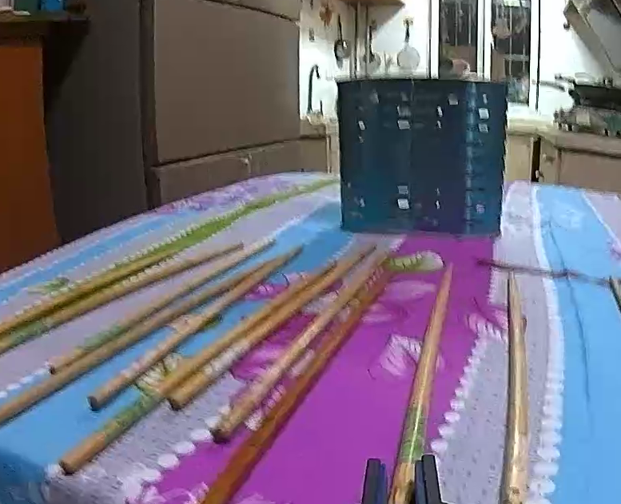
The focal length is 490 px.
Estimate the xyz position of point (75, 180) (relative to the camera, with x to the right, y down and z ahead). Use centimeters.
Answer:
(-54.7, -18.3, 104.9)

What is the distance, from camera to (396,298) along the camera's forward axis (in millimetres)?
278

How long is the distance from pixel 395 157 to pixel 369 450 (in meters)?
0.304

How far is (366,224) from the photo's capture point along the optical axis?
0.439m

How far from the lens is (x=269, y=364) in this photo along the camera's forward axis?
0.702ft

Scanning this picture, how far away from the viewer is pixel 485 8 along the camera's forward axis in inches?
123.54

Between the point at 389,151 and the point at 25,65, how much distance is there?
847mm

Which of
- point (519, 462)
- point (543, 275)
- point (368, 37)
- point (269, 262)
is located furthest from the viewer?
point (368, 37)

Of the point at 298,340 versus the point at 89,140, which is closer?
the point at 298,340

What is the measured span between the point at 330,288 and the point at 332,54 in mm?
3107

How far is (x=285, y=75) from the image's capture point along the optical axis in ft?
4.171

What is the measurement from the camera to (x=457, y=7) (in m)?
3.209

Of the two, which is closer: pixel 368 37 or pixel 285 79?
pixel 285 79

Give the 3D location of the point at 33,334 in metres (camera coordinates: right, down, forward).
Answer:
(-0.174, 0.042, 0.269)

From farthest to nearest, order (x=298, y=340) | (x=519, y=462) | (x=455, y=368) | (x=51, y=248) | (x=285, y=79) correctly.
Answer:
(x=285, y=79), (x=51, y=248), (x=298, y=340), (x=455, y=368), (x=519, y=462)

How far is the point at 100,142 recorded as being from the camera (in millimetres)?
981

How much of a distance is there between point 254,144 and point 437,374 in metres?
1.056

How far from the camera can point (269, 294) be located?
0.988ft

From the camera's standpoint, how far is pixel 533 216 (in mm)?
491

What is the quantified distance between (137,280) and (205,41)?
78.6 centimetres

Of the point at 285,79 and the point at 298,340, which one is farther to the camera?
the point at 285,79

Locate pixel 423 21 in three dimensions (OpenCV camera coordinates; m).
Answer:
(0.733, -1.709, 3.247)

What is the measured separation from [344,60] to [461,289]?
325.8 cm
